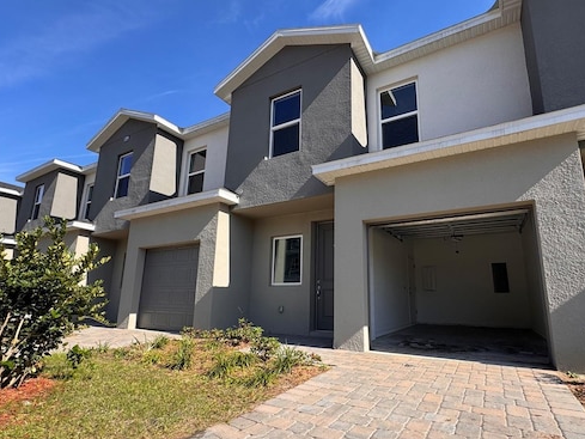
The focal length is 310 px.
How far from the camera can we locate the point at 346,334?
5930 mm

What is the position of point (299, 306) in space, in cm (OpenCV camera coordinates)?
(24, 244, 835)

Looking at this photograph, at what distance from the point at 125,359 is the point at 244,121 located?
274 inches

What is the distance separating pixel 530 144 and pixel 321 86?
529 centimetres

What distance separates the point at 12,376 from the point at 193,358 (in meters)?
2.29

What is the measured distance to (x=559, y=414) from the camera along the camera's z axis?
9.04ft

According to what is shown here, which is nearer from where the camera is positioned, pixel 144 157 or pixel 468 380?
pixel 468 380

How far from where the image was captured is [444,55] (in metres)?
7.63

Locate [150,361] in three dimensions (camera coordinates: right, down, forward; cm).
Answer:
(-243, 248, 541)

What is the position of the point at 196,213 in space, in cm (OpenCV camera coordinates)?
(-267, -14, 908)

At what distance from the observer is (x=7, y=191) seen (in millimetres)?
18632

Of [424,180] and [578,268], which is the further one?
[424,180]

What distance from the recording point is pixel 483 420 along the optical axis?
2.72 metres

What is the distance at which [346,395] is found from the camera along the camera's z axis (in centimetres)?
355

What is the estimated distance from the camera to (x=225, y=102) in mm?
10782

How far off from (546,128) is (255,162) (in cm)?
668

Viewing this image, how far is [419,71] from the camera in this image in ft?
26.1

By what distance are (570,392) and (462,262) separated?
7580 millimetres

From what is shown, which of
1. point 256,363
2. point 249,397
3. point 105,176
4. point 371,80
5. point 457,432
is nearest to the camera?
point 457,432

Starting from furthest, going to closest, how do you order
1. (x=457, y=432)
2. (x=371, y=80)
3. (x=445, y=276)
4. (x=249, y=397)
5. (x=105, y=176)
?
(x=105, y=176), (x=445, y=276), (x=371, y=80), (x=249, y=397), (x=457, y=432)

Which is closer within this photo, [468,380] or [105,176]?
[468,380]

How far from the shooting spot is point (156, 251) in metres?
10.3

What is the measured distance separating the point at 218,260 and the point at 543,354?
7640 mm
